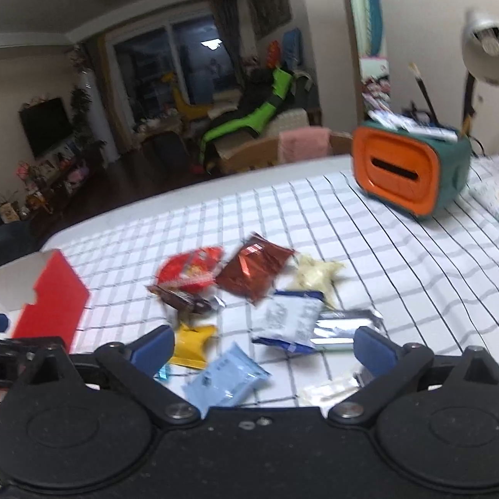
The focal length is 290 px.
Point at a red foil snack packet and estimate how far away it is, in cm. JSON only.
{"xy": [248, 274], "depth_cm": 35.5}
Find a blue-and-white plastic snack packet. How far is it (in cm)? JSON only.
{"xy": [233, 375], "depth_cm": 26.8}
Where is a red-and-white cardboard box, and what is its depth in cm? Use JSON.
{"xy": [37, 290], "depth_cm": 30.3}
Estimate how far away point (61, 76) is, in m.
2.744
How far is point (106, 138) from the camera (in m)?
3.767
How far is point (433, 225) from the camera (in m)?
0.422
